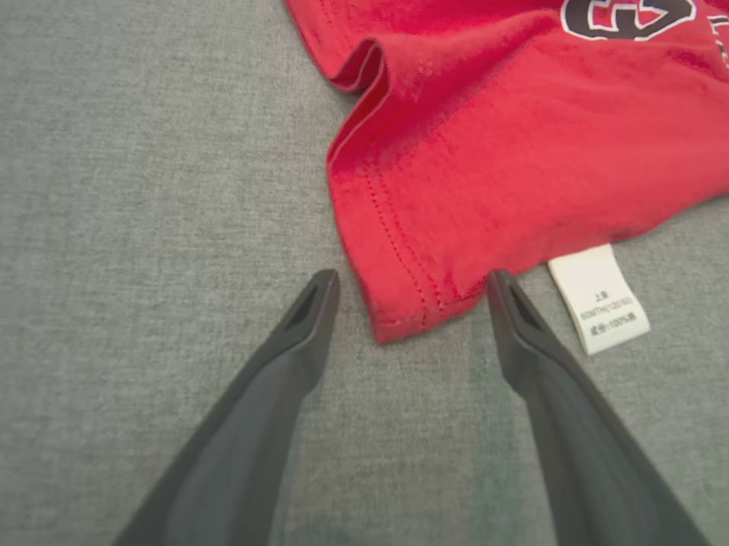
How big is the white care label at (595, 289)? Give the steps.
True span ≈ 3.2 cm
Opposite edges: (579, 252), (620, 344)
Span in pixels = sqrt((620 - 579)^2 + (344 - 252)^2) = 101 px
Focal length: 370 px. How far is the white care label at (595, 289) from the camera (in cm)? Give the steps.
Depth = focal length * true span / span in pixels = 370 * 3.2 / 101 = 11.7 cm
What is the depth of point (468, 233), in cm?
11.8
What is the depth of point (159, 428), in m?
0.084
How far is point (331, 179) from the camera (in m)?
0.117
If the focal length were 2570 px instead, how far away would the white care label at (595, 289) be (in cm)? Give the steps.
Depth = focal length * true span / span in pixels = 2570 * 3.2 / 101 = 81.4 cm
